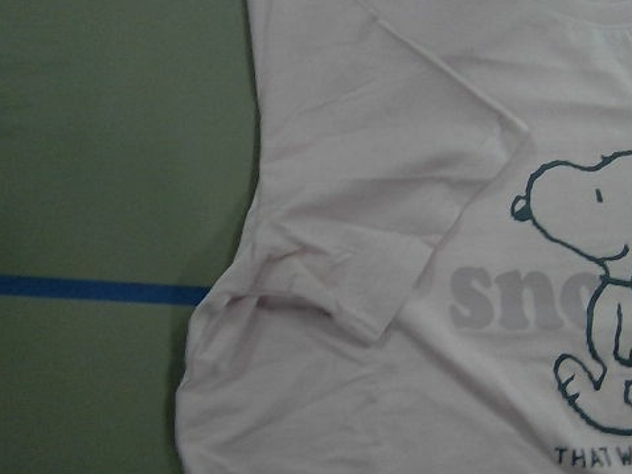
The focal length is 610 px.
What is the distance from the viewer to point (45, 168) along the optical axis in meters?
0.319

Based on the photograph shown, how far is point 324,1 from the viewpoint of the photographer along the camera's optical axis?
1.192 ft

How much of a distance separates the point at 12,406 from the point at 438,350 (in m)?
0.211

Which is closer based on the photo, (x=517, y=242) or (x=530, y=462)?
(x=530, y=462)

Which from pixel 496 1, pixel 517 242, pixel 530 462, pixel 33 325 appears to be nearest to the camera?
pixel 33 325

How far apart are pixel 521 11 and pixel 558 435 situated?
26.0 cm

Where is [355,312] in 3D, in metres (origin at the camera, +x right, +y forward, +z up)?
(0.021, 0.328, -0.040)

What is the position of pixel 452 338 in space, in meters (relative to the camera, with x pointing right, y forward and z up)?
(0.075, 0.336, -0.056)

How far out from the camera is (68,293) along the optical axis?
309 mm

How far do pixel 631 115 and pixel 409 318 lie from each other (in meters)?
0.203

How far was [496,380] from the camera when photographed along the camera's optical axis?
0.335 m

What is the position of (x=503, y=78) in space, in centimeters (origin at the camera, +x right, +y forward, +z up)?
(11.6, 37.4, 9.9)

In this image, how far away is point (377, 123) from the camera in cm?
35.4

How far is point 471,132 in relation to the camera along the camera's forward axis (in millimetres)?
363

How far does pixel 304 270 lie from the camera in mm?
328

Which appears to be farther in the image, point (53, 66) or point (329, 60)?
point (329, 60)

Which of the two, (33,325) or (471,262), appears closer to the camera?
(33,325)

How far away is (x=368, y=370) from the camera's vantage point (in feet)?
1.066

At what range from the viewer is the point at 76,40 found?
13.16 inches

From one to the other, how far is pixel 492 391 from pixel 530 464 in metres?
0.043

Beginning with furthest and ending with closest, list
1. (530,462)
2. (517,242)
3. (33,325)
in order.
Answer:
(517,242) → (530,462) → (33,325)

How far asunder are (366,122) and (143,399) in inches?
7.48

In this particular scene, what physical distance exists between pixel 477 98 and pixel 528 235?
8.9 cm
